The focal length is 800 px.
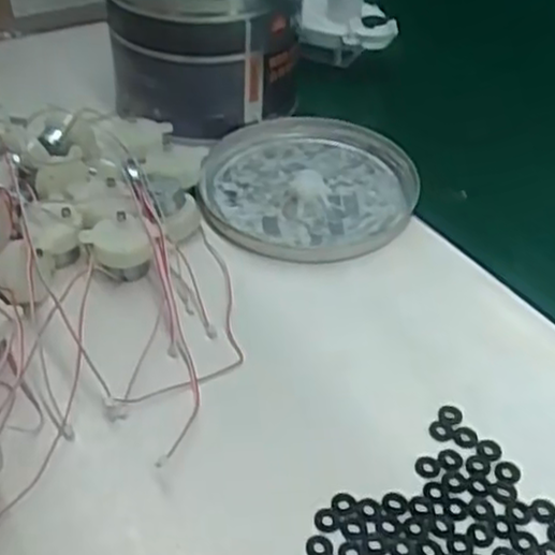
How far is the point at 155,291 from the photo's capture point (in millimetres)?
425

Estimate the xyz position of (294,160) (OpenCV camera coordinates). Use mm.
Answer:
(11, -74, 504)

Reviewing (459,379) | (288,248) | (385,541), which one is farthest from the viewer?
(288,248)

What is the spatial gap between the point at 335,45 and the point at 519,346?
11.47 inches

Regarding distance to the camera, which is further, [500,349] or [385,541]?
[500,349]

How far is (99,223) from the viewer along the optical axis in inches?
16.23

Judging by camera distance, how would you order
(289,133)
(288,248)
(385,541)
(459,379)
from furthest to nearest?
1. (289,133)
2. (288,248)
3. (459,379)
4. (385,541)

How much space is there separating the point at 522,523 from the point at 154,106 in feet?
1.036

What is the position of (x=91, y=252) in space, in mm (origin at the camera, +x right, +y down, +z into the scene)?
(-97, -13, 413)

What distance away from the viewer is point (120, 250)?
15.78 inches

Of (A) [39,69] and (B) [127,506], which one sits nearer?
(B) [127,506]

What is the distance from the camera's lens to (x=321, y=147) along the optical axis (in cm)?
51.2

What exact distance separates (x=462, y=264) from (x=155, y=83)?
0.708ft

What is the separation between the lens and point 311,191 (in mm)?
480

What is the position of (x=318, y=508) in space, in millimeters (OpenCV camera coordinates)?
(16, 93, 323)

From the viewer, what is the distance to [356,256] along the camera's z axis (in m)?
0.441

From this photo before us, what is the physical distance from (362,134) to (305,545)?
28.6 centimetres

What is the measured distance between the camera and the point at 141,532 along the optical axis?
314 mm

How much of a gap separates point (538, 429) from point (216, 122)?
262 mm

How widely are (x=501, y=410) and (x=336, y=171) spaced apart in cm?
19.4

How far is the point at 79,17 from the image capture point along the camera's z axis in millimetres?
600

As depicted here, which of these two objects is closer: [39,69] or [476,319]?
[476,319]

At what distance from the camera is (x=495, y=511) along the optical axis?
1.074ft
